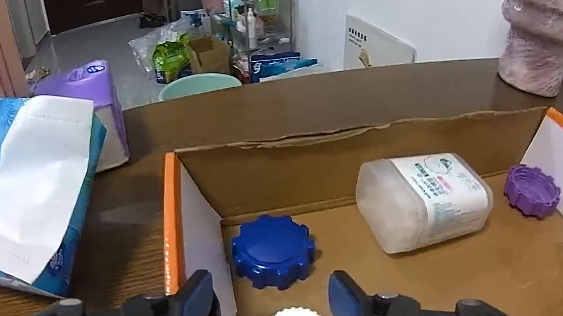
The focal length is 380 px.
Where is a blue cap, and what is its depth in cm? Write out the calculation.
Location: (274, 251)
Opposite edges: (232, 250), (314, 254)
Size in the image = √((314 - 232)² + (254 - 250)²) = 82 px
Actual size ≈ 5.2 cm
Depth = focal length · actual size / size in the image = 380 · 5.2 / 82 = 24.1 cm
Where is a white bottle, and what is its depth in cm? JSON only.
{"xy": [413, 201], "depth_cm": 22.5}
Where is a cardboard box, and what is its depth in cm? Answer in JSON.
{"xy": [527, 267], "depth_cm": 22.8}
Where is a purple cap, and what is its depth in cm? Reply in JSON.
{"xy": [532, 191], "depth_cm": 26.1}
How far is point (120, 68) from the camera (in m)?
2.630
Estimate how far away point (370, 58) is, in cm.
125.8
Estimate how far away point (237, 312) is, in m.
0.212
